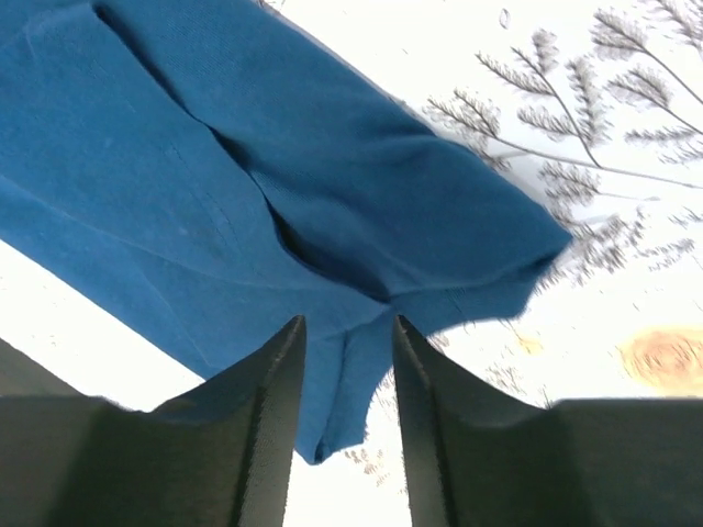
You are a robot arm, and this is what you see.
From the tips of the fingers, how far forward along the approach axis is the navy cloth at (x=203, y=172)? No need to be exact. 46 millimeters
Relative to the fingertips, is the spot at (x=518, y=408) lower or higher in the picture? lower
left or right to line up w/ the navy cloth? left
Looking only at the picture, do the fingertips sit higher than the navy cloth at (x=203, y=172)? no
